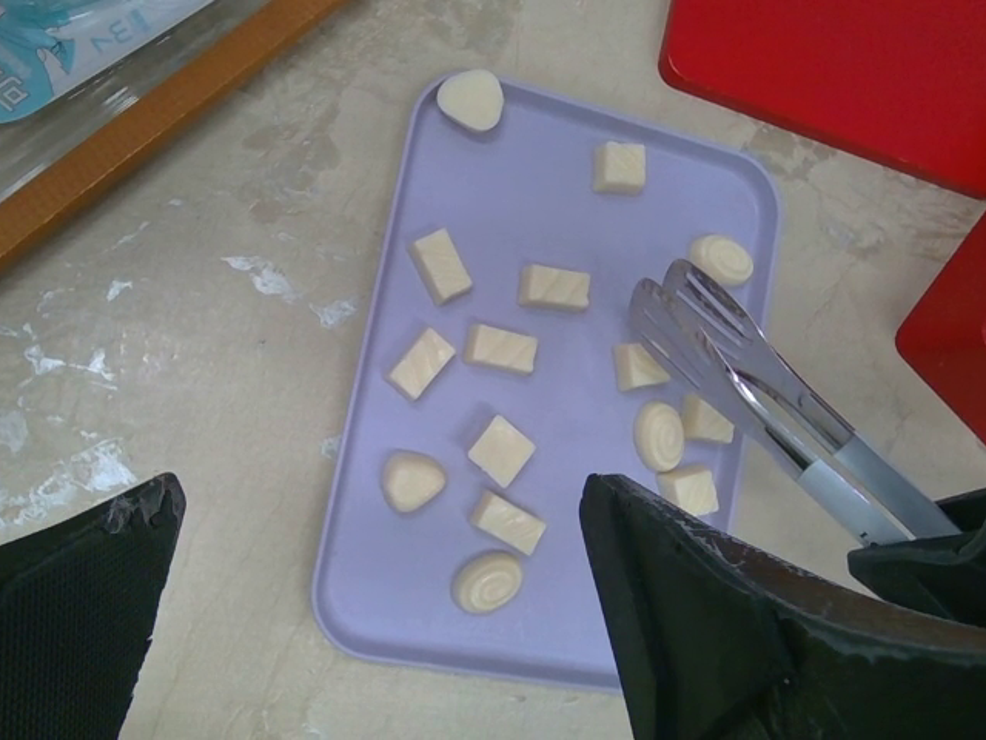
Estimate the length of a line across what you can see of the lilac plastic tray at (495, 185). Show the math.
Actual size ≈ 30.9 cm
Opposite edges: (488, 673), (610, 113)
Size in pixels = √((610 − 488)² + (673 − 113)²) = 573 px
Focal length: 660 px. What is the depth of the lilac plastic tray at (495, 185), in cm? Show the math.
Distance = focal length × actual size ÷ size in pixels = 660 × 30.9 ÷ 573 = 35.6 cm
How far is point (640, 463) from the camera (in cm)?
36.7
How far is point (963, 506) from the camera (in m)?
0.239
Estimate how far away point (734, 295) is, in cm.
38.1
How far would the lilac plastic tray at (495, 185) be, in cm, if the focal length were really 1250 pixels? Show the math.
Distance = focal length × actual size ÷ size in pixels = 1250 × 30.9 ÷ 573 = 67.4 cm
